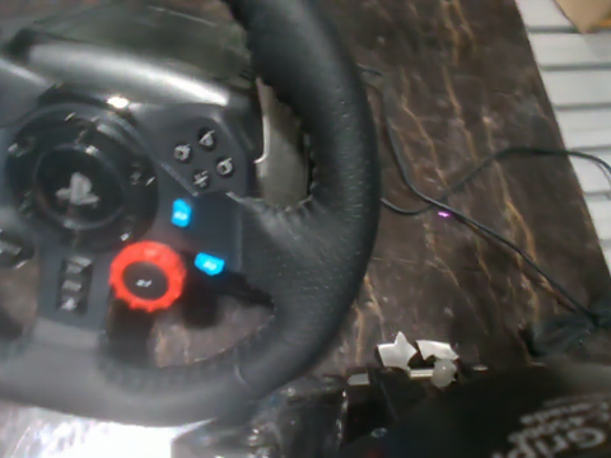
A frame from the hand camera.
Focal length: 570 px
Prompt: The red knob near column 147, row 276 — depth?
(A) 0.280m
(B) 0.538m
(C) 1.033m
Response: A

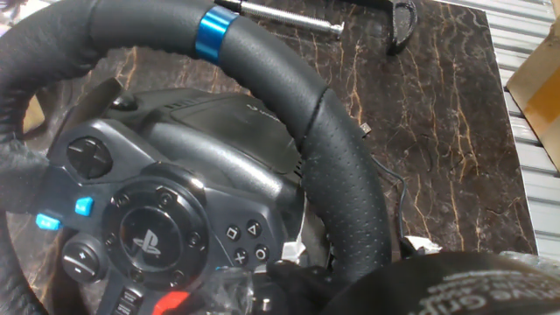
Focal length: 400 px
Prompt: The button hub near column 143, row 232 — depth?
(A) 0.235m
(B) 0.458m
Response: A

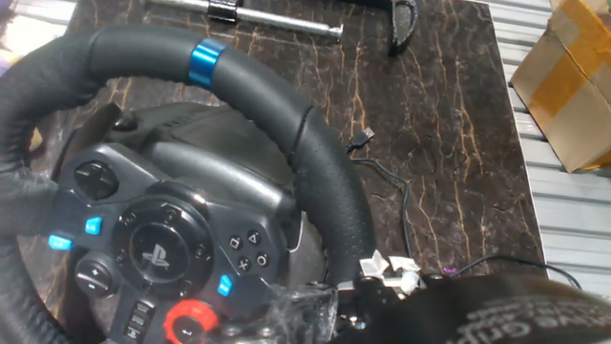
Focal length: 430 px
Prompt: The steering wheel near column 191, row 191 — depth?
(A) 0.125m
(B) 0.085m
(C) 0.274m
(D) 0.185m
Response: C

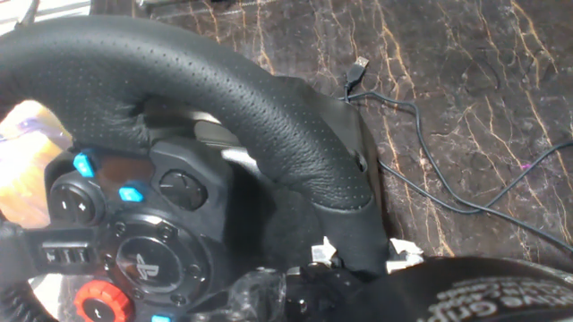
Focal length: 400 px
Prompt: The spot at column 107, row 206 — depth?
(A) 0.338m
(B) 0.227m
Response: B

